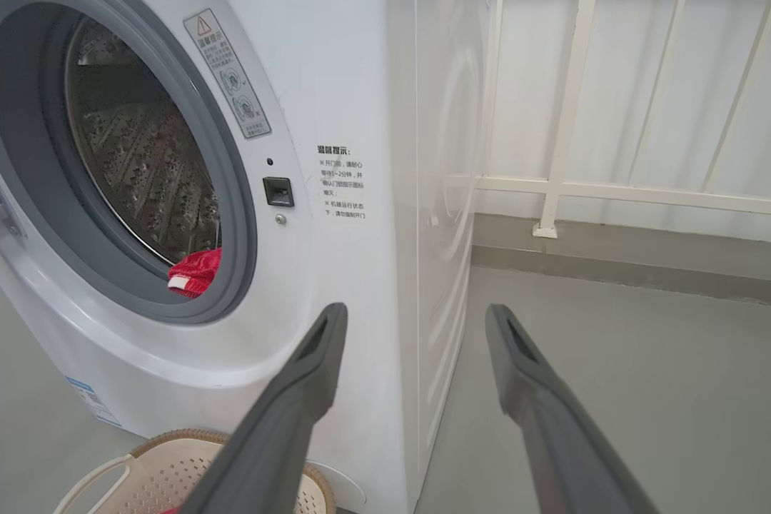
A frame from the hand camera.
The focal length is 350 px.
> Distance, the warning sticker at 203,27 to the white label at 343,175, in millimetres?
139 mm
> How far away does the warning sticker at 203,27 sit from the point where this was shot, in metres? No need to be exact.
0.23 m
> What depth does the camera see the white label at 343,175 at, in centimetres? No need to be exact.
23 cm
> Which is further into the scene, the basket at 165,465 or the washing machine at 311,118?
the basket
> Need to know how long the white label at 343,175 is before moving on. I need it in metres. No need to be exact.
0.05 m
